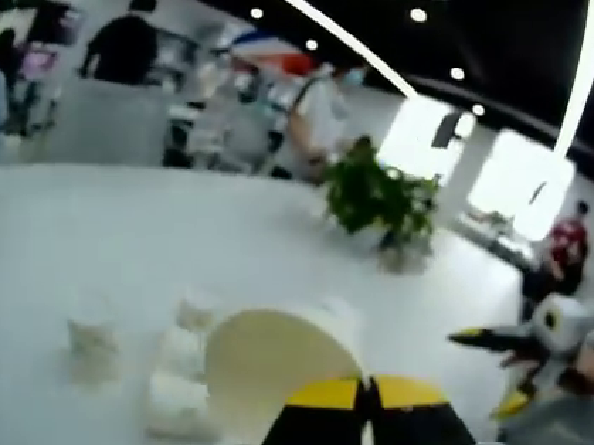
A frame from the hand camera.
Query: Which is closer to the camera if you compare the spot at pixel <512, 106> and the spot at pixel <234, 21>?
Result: The spot at pixel <512, 106>.
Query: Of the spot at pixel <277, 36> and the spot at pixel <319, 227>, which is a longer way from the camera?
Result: The spot at pixel <277, 36>.
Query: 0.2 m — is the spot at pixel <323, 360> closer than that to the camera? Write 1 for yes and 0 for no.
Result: 1
